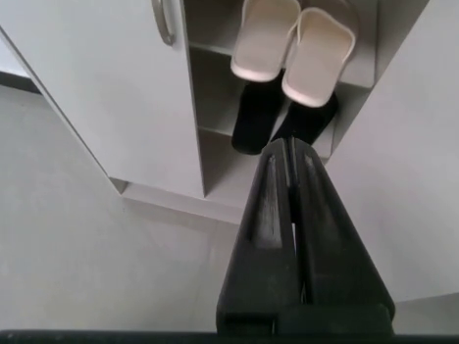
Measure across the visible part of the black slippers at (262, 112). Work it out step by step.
Real size ~ 9.2 cm
Opposite edges: (240, 103), (277, 118)
Size in the image = sqrt((277 - 240)**2 + (118 - 103)**2) = 40 px
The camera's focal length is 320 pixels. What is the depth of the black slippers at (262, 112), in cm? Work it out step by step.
Distance from the camera = focal length * real size / size in the image = 320 * 9.2 / 40 = 73.6 cm
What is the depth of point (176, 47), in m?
0.446
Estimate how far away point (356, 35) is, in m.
0.505
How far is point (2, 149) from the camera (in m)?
1.046
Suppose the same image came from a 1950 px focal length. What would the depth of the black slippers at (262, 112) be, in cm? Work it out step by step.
Distance from the camera = focal length * real size / size in the image = 1950 * 9.2 / 40 = 448.5 cm
